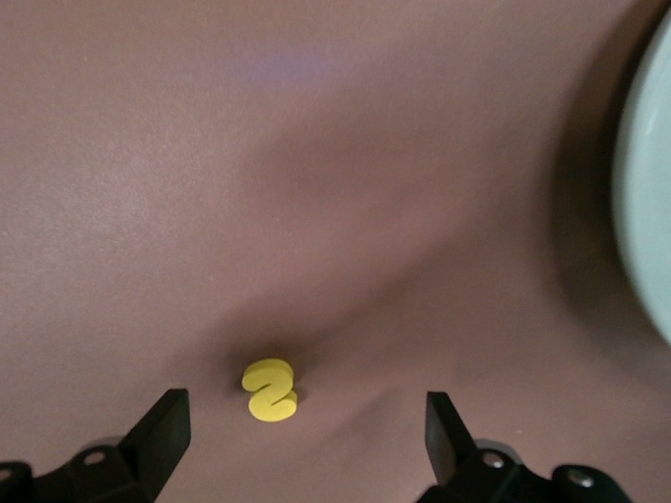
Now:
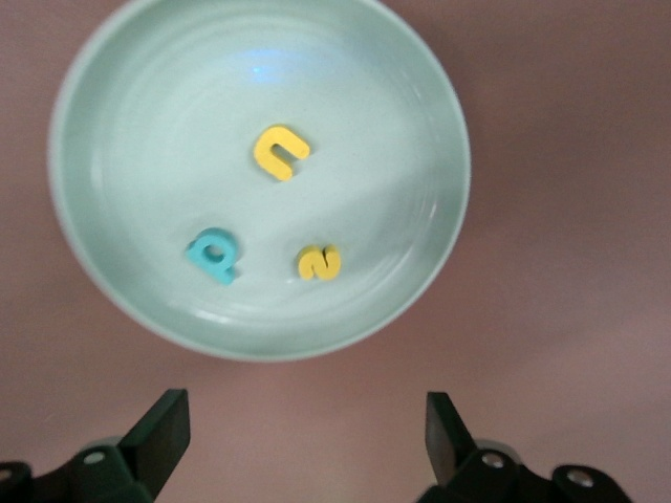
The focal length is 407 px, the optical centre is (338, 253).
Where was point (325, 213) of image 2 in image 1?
out of view
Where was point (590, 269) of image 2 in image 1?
out of view
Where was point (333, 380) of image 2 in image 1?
out of view
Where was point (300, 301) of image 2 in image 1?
out of view
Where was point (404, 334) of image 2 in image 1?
out of view
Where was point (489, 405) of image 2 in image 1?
out of view
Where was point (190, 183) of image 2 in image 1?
out of view
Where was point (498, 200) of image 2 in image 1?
out of view
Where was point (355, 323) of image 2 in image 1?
out of view
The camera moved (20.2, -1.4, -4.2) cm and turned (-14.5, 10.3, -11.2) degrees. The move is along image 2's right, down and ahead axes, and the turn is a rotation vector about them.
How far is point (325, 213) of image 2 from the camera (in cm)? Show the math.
Same point in image 1: out of view, so can't triangulate
Depth by eye ~ 23.0 cm
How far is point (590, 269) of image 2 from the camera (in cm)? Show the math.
Same point in image 1: out of view, so can't triangulate
Depth by eye ~ 28.5 cm
